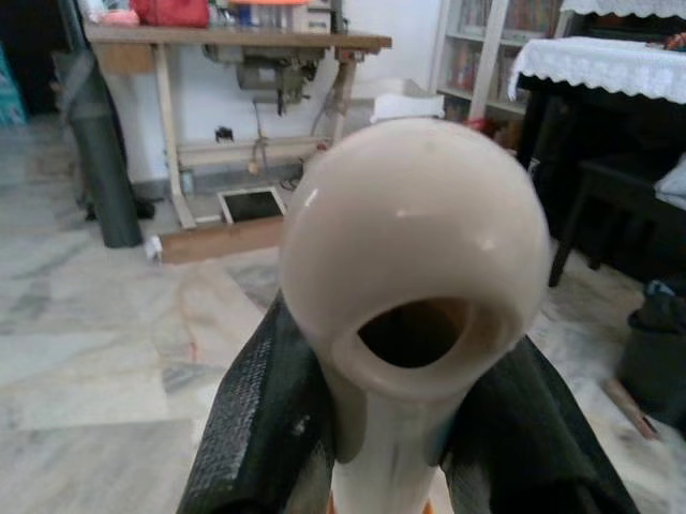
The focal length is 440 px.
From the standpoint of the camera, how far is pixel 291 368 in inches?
2.49

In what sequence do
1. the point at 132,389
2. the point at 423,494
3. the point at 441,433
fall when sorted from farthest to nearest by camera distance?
the point at 132,389
the point at 423,494
the point at 441,433

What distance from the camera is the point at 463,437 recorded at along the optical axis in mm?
69

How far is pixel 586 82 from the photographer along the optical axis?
124.0 cm

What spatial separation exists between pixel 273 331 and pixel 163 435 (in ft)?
3.133

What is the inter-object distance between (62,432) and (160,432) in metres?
0.190

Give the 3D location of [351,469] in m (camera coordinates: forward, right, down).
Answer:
(0.079, 0.001, 0.038)

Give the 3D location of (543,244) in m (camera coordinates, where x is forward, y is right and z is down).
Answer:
(0.053, 0.024, -0.002)

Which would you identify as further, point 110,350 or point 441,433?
point 110,350

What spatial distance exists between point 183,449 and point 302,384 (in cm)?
93.2

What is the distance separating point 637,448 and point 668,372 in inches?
6.91

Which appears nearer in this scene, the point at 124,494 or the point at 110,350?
the point at 124,494

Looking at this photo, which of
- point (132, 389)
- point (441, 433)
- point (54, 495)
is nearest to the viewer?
point (441, 433)

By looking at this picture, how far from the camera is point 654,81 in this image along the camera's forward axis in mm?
1112

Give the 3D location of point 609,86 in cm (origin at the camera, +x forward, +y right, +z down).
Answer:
(119.4, 72.2, -47.3)

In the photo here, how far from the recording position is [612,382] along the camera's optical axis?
41.53 inches

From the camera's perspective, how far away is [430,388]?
0.057m

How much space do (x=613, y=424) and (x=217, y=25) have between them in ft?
5.023

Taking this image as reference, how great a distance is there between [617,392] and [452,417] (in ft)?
3.878

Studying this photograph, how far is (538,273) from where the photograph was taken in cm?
5.3

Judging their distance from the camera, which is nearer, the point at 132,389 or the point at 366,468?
the point at 366,468

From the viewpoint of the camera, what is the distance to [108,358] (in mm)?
1038

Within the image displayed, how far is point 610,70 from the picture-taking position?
3.896ft
